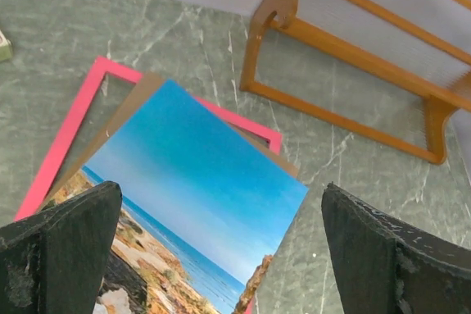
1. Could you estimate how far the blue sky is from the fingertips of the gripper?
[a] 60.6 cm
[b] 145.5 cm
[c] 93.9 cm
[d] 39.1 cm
d
